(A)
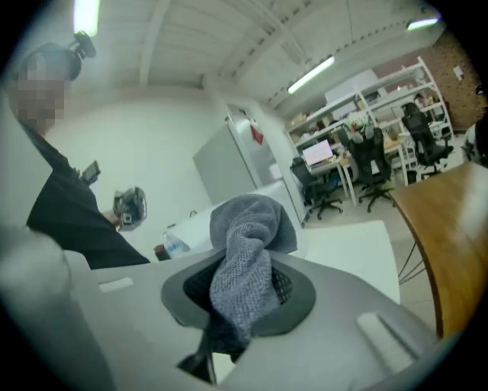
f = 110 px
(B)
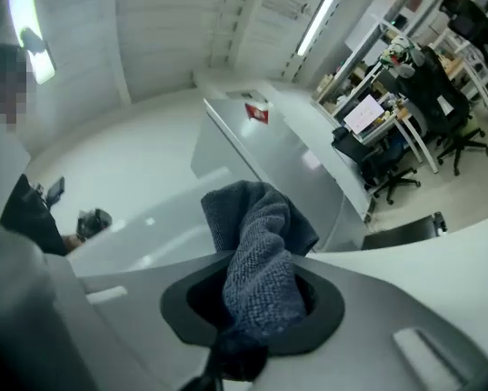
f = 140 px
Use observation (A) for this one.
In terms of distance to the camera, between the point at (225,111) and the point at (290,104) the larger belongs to the point at (290,104).
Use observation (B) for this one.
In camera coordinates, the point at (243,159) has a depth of 0.54 meters.
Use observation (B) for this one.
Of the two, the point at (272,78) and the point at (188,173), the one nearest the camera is the point at (188,173).
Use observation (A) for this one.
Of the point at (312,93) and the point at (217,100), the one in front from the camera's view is the point at (217,100).
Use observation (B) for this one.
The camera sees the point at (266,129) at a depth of 0.63 meters.
